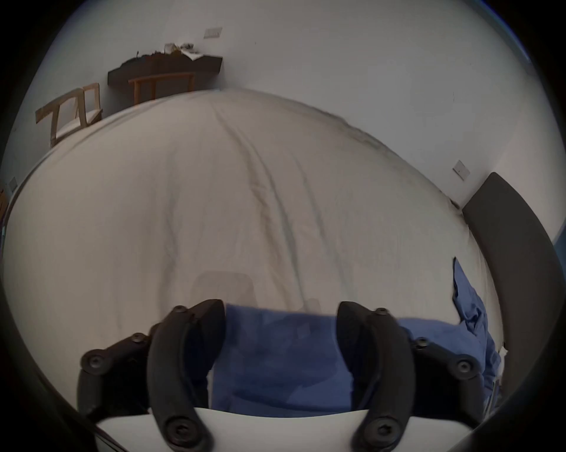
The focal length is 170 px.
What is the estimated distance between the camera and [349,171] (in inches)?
13.69

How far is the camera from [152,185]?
0.161 m

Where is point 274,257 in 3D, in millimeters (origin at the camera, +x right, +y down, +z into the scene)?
(-8, 28, 153)

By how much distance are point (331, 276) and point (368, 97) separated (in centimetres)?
117.1

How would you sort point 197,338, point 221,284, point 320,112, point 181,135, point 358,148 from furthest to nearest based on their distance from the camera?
point 320,112 > point 358,148 > point 181,135 > point 221,284 > point 197,338

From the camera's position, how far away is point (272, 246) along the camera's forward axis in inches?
6.29

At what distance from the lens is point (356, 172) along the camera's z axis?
358 mm

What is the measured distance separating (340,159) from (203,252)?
1.243 feet

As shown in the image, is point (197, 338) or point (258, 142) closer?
point (197, 338)

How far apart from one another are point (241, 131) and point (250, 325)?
14.19 inches

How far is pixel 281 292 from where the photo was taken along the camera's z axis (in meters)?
0.132

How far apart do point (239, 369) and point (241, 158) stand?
0.868 feet

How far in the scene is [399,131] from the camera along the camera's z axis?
82.4 centimetres

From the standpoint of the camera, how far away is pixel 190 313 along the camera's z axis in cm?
7.5

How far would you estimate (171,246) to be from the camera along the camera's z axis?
0.127 metres

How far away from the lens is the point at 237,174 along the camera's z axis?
0.708 ft

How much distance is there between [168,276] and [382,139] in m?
1.276

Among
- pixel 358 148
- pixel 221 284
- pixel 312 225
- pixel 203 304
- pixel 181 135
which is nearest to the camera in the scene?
pixel 203 304

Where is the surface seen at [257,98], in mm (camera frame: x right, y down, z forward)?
(-132, -671, 701)

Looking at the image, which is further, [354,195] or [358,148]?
[358,148]

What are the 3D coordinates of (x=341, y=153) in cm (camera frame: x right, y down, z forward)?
(16.3, -20.5, 42.2)

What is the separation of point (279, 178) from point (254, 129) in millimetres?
206

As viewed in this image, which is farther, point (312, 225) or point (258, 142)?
point (258, 142)
